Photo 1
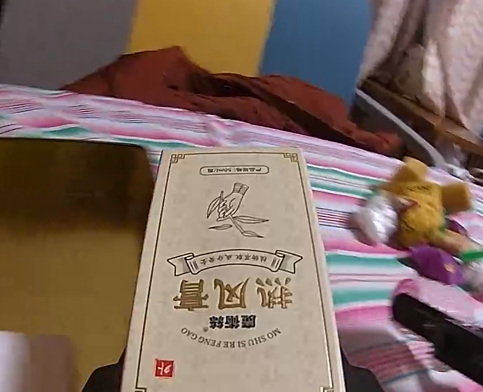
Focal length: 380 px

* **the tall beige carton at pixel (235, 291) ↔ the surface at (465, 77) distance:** 1.799 metres
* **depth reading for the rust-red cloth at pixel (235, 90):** 0.685 metres
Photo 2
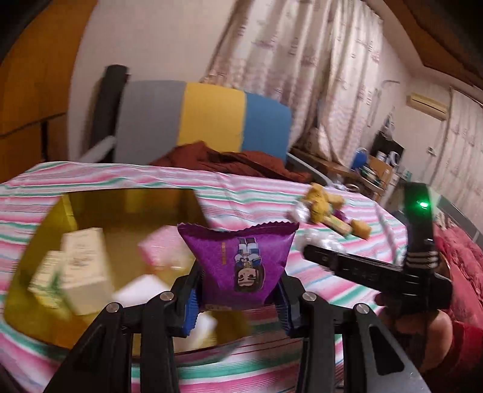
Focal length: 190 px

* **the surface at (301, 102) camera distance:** 1.173 metres
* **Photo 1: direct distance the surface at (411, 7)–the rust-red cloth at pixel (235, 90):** 1.046 metres
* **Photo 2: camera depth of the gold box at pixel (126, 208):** 0.298 metres
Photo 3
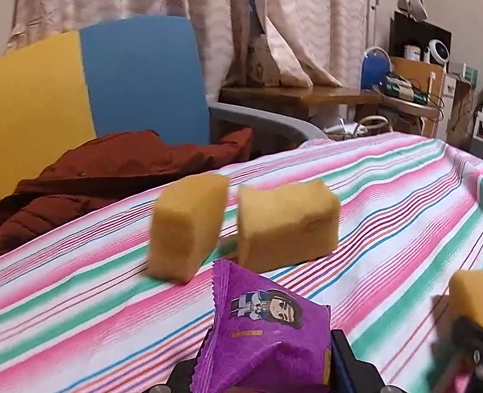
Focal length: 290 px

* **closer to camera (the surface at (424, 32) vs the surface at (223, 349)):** The surface at (223, 349)
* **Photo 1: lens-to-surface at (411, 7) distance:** 1.243 metres
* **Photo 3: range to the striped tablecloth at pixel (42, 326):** 0.163 metres
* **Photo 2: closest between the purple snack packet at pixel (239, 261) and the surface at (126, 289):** The purple snack packet at pixel (239, 261)
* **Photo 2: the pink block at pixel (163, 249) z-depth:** 0.221 metres
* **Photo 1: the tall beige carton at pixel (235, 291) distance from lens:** 0.093 metres
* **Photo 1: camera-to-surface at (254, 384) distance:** 0.076 metres
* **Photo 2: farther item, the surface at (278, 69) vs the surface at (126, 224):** The surface at (278, 69)
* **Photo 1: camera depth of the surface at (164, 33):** 0.924 metres
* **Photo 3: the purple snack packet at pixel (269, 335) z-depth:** 0.080 metres
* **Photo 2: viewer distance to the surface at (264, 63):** 1.011 metres
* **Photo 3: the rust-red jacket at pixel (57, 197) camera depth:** 0.382 metres
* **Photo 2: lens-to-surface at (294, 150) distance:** 1.418 metres
